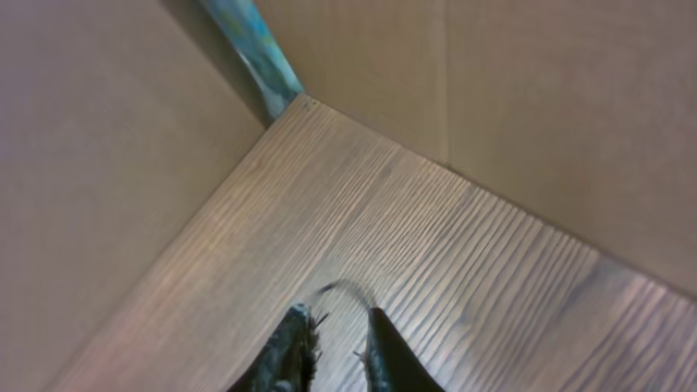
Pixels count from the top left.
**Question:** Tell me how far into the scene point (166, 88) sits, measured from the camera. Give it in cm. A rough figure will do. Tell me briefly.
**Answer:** The photo places point (166, 88) at a depth of 33 cm.

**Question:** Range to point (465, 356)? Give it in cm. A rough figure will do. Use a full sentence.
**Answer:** As far as I can tell, point (465, 356) is 30 cm from the camera.

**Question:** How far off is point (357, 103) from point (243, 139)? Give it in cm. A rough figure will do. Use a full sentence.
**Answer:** Taking depth into account, point (243, 139) and point (357, 103) are 16 cm apart.

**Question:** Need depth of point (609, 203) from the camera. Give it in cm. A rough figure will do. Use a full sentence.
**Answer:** From the viewpoint of this photo, point (609, 203) is 24 cm away.

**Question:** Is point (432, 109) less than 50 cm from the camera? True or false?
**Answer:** true

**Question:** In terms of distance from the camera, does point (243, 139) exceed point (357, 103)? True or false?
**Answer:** true

